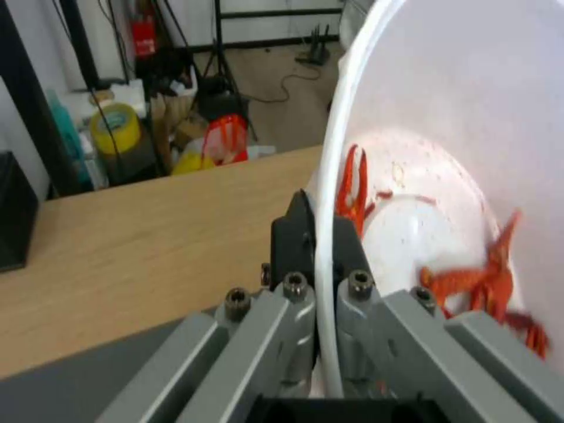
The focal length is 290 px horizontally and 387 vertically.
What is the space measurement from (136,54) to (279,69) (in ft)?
3.942

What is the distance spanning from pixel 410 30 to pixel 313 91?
246.4 centimetres

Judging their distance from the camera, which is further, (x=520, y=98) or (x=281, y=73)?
(x=281, y=73)

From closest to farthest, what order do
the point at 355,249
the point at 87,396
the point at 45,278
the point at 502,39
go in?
the point at 355,249, the point at 502,39, the point at 87,396, the point at 45,278

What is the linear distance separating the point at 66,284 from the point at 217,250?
0.246 meters

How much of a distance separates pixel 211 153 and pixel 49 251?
1087 mm

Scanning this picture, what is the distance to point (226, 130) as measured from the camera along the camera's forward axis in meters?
1.586

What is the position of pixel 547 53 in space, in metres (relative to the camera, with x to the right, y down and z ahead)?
(0.155, -0.070, 0.165)

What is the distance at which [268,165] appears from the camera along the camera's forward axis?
0.669 metres

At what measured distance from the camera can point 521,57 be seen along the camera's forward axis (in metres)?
0.172

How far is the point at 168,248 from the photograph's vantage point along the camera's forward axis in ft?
1.704

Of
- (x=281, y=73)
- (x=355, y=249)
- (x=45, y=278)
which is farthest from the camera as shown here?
(x=281, y=73)

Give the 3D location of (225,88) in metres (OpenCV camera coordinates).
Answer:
(-0.407, -0.667, 2.041)

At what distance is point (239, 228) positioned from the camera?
0.558 m

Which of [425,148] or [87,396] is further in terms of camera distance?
[87,396]

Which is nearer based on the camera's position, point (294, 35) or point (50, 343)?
point (50, 343)

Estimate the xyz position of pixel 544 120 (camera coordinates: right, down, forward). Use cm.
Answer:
(16.7, -4.4, 18.0)

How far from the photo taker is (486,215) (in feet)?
0.687

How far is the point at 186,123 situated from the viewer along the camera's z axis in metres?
1.790

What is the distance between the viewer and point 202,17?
8.136 ft

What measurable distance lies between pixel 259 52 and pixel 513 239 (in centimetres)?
286.7

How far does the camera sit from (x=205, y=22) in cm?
250.5

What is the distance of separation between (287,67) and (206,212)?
7.693ft
